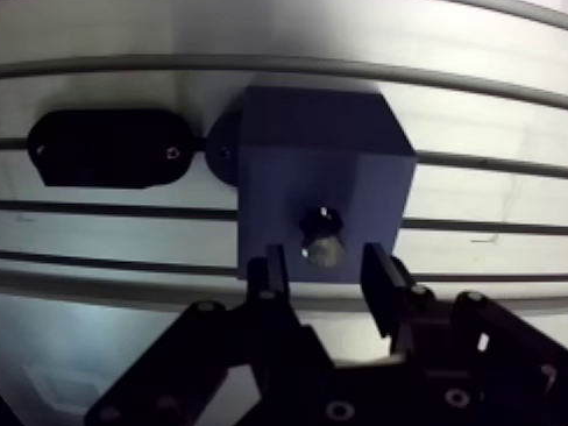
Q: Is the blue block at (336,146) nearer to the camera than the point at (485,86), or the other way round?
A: blue block at (336,146)
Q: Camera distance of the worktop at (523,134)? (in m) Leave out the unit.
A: 0.25
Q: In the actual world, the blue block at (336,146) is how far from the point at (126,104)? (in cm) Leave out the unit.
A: 13
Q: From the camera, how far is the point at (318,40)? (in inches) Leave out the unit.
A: 9
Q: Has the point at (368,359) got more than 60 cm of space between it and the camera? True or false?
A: false
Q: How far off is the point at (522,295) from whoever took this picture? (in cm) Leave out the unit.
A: 34
